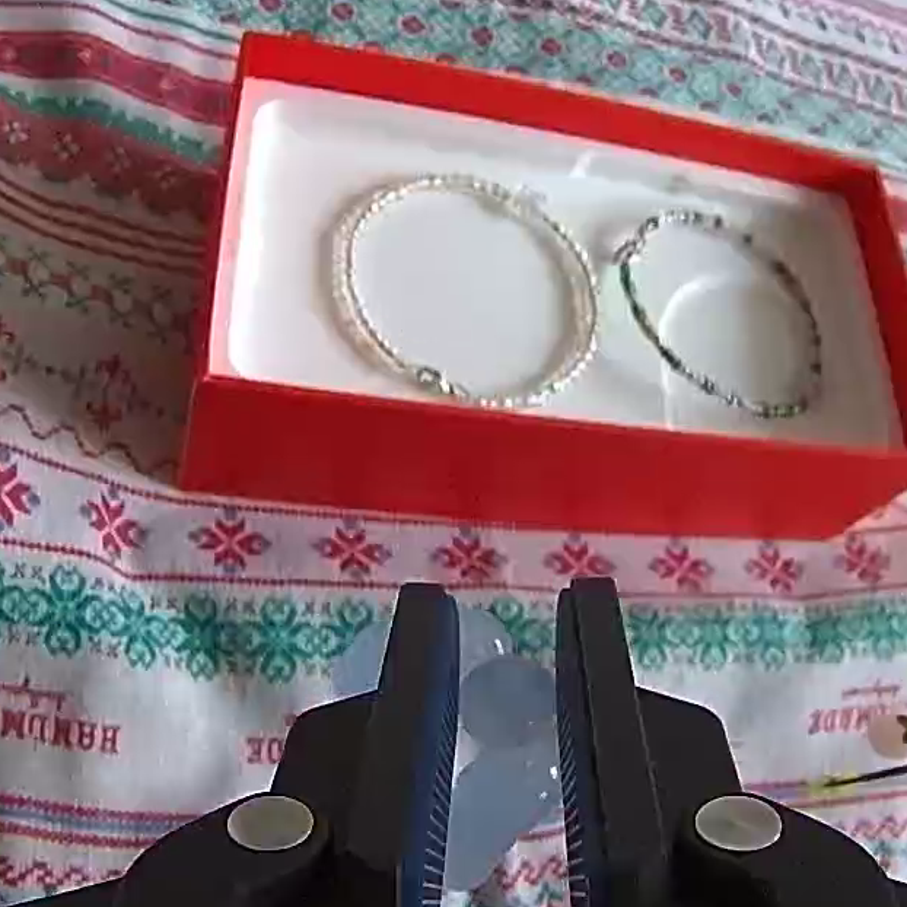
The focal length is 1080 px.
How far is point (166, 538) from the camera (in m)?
0.23
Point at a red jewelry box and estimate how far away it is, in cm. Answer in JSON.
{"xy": [263, 441], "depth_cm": 22.1}
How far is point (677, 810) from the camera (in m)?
0.08
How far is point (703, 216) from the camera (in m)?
0.29
